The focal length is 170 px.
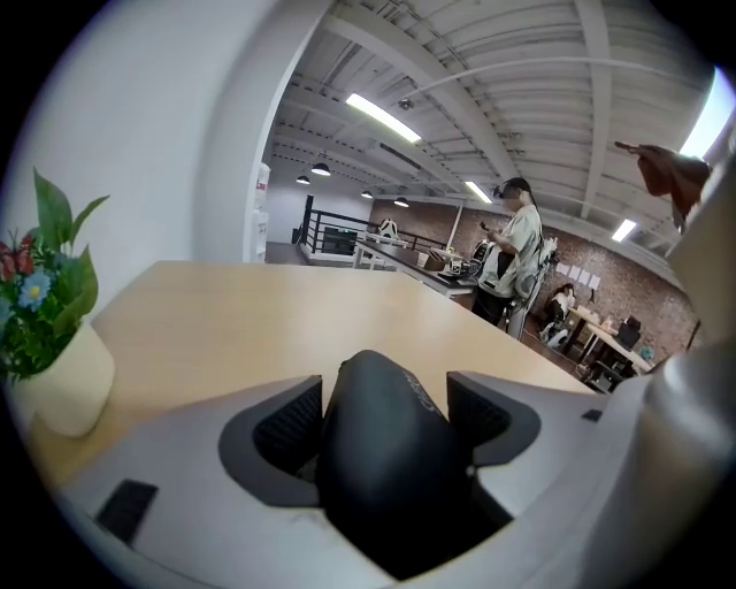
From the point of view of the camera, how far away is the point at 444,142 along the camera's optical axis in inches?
100.71

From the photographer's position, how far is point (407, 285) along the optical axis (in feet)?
2.274

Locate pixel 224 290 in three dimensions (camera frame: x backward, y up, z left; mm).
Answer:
(-346, 3, 366)

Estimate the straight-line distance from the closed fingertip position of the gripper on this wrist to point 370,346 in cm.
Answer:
20.8

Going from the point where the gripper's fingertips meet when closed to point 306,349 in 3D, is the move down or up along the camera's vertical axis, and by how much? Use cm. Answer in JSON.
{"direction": "down", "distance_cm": 4.1}

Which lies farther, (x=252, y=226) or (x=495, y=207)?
(x=495, y=207)

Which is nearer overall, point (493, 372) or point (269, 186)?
point (493, 372)

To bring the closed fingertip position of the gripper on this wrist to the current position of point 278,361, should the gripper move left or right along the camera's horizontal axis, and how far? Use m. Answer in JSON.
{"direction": "left", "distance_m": 0.149}

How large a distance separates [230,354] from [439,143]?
4142 mm

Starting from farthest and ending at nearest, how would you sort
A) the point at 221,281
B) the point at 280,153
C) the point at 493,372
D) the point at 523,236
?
the point at 280,153 → the point at 523,236 → the point at 221,281 → the point at 493,372

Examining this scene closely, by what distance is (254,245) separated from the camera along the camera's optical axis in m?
1.441

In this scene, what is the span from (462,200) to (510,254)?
4866 millimetres

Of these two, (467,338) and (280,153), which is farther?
(280,153)

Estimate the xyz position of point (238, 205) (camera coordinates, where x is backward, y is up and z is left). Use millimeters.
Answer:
(-745, 472, 744)

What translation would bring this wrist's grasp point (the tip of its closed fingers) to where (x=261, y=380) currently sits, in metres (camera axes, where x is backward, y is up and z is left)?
(-0.078, -0.063, 0.156)

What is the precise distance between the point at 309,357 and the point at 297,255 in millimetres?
3729

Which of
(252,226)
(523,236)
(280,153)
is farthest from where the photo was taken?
(280,153)

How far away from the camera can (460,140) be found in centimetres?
234.4

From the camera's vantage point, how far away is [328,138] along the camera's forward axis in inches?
131.27

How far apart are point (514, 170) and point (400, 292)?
4093 mm

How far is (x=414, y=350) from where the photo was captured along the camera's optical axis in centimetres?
33.1

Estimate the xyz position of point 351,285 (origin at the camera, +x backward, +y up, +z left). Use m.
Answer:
(-0.558, 0.019, 0.076)

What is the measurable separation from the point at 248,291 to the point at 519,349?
75.1cm

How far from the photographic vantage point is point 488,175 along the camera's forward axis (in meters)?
3.172

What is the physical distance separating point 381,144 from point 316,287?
4.069 meters

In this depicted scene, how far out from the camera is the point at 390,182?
17.472 ft

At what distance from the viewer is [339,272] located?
660mm
